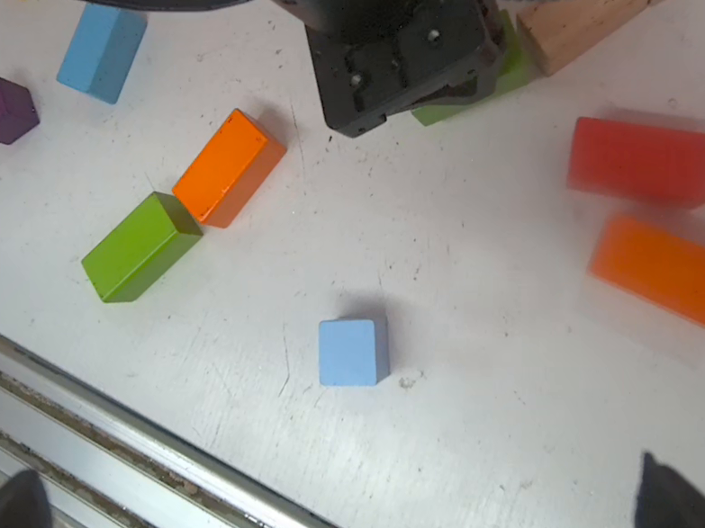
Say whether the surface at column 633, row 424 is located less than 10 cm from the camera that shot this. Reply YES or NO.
NO.
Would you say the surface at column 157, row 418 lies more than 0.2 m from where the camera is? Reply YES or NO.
YES.
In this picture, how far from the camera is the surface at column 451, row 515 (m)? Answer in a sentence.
The surface at column 451, row 515 sits 0.328 m from the camera.
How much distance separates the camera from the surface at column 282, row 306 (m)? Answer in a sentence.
From where the picture was taken, the surface at column 282, row 306 is about 0.357 m away.
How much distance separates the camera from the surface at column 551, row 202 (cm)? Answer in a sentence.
From the viewpoint of this photo, the surface at column 551, row 202 is 31.9 cm away.
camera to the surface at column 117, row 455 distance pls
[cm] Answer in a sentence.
From the viewpoint of this photo, the surface at column 117, row 455 is 38.2 cm away.
